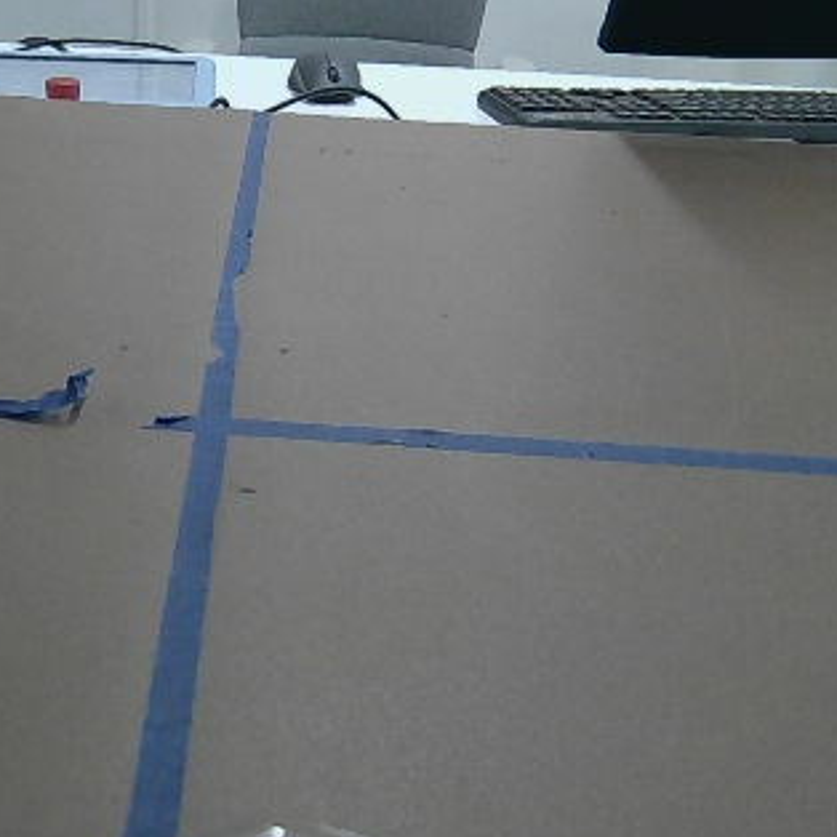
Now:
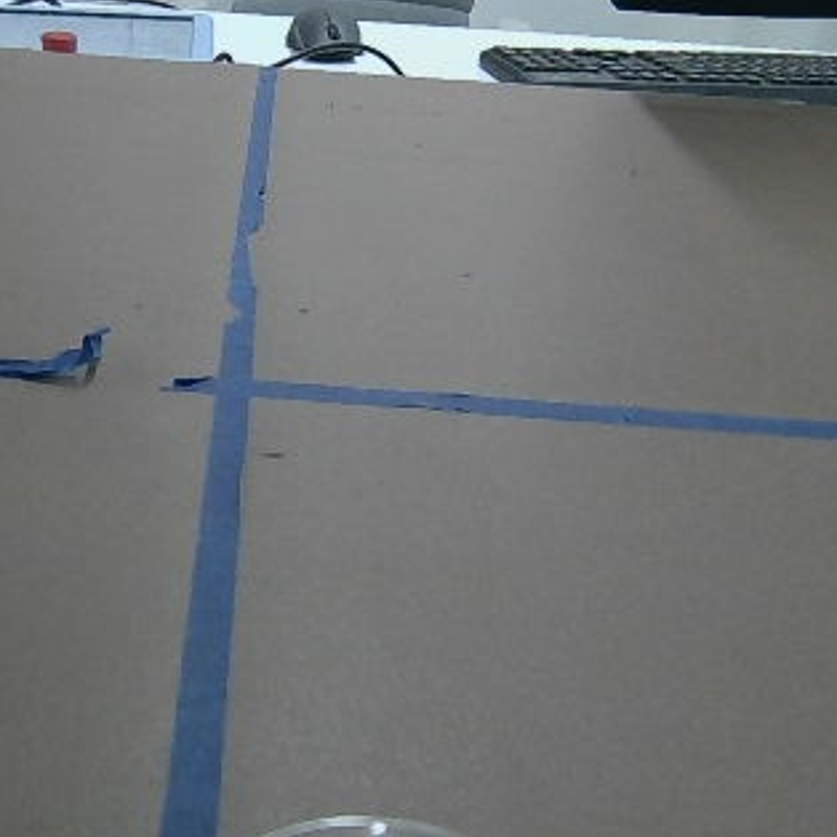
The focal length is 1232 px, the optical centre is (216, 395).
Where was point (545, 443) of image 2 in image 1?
[510, 478]
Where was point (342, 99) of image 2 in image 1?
[333, 144]
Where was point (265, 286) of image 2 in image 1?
[248, 327]
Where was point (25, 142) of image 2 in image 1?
[22, 188]
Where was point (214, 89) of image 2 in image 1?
[208, 134]
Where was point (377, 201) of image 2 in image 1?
[361, 243]
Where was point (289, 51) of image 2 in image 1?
[289, 94]
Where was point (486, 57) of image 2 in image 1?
[484, 97]
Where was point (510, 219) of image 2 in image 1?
[490, 260]
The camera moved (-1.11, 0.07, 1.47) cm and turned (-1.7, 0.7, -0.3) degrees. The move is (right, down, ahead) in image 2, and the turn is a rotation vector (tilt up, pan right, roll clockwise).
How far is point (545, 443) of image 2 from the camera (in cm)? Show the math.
Match in image 1: (510, 478)
Lens distortion: small
With the camera's turn undone = (510, 478) rotated by (1.7, -0.7, 0.3) degrees = (493, 443)
Disparity in x = 493 − 545 = -52 px
Pixels from centre = 493 − 216 = 277 px
Depth = (focal length × move right − pixels from centre × move ahead) / disparity = (1232 × (-1.11) − 277 × 1.47) / (-52) = (-1367.52 − 407.19) / (-52) = -1774.71 / (-52) = 34.1 cm
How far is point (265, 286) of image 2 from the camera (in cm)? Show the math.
Match in image 1: (248, 327)
Lens distortion: small
With the camera's turn undone = (248, 327) rotated by (1.7, -0.7, 0.3) degrees = (233, 290)
Disparity in x = 233 − 265 = -32 px
Pixels from centre = 233 − 216 = 17 px
Depth = (focal length × move right − pixels from centre × move ahead) / disparity = (1232 × (-1.11) − 17 × 1.47) / (-32) = (-1367.52 − 24.99) / (-32) = -1392.51 / (-32) = 43.5 cm
